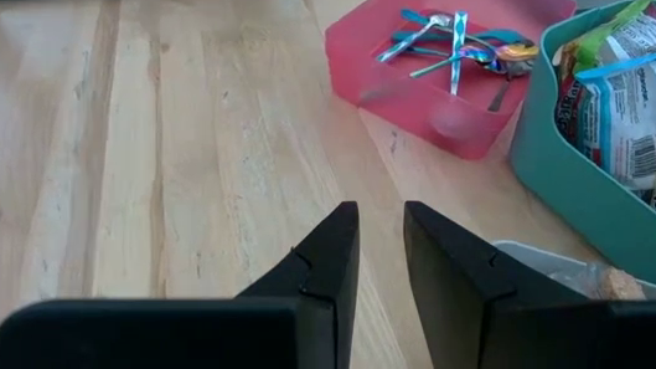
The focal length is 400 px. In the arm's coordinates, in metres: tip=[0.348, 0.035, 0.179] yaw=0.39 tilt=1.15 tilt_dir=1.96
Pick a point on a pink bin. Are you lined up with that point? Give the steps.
Pink bin: pixel (439, 59)
Where the gripper would land if lowered vertically: below the picture
Error right in the picture ~ 0.105 m
Error up in the picture ~ 0.345 m
Picture right, in the arm's axes = (cos(yaw), sin(yaw)) = (cos(0.39), sin(0.39)) = (0.925, 0.380)
Picture up, in the arm's axes = (-sin(yaw), cos(yaw)) = (-0.380, 0.925)
Move = error right * picture right + error up * picture up = 0.105 * (0.925, 0.380) + 0.345 * (-0.380, 0.925) = (-0.034, 0.359) m
Target = tip + move = (0.348, 0.035) + (-0.034, 0.359) = (0.314, 0.394) m
Distance to move = sqrt((-0.034)**2 + 0.359**2) = 0.361 m
Lined up (within 0.02 m)? 0.361 >= 0.02, so no
